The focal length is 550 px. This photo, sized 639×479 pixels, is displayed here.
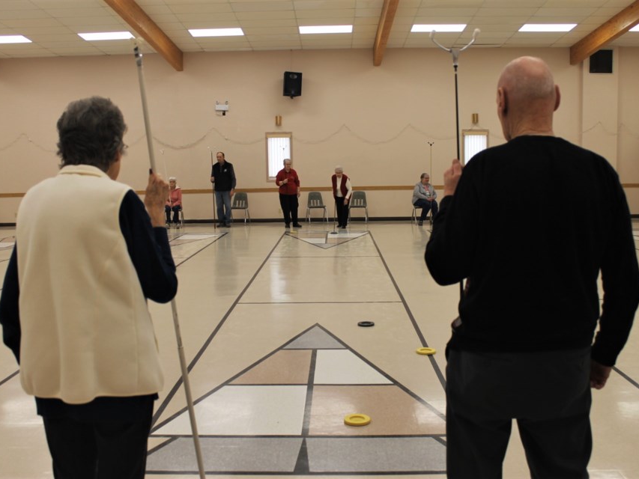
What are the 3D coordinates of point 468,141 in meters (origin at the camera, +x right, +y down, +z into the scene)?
(3.43, -2.27, 12.78)

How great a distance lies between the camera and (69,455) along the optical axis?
1329 millimetres

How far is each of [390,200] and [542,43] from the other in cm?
481

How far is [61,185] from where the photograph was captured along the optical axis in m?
1.24

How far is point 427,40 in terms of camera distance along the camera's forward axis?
11.9 metres

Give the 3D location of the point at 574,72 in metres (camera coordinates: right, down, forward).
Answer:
(5.77, -3.77, 12.57)

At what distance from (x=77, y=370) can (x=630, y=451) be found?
2193 millimetres

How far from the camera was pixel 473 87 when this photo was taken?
1250 centimetres

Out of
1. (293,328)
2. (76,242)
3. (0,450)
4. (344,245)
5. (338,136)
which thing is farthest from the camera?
(338,136)

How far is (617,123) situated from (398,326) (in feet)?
35.7

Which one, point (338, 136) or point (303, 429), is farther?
point (338, 136)

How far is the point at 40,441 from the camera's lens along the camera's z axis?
2.47 meters

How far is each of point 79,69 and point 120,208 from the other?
43.2 ft

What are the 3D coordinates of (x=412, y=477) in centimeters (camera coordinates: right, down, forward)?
(35, 91, 211)

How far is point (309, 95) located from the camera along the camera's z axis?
41.3 feet

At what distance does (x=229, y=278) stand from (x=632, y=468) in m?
4.58

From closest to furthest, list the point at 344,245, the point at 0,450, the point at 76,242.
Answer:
the point at 76,242
the point at 0,450
the point at 344,245

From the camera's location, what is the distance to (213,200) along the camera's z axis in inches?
440

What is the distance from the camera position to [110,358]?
124cm

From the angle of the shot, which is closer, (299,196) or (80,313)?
(80,313)

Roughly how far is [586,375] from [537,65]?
732mm

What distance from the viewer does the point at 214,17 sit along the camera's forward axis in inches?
412
